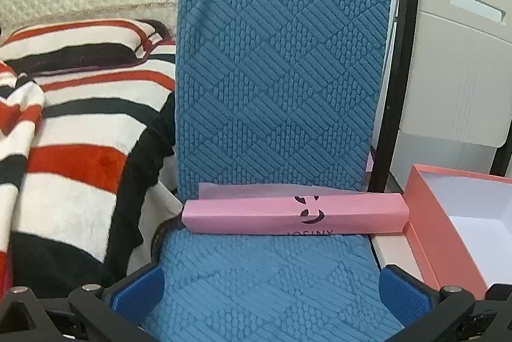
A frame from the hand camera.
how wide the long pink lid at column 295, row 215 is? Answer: around 9.4 cm
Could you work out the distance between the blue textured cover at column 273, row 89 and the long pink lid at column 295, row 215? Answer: around 22.8 cm
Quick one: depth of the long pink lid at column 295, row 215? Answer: around 60.7 cm
